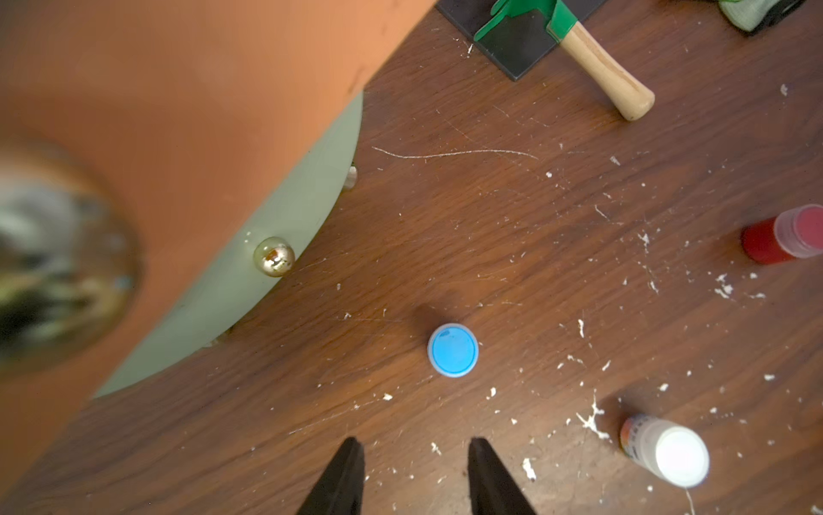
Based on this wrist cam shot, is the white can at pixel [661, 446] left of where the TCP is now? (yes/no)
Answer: no
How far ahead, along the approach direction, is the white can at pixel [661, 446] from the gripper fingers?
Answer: 5.6 centimetres
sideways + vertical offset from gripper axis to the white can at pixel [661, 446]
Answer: 15.9 centimetres to the right, then 8.2 centimetres down
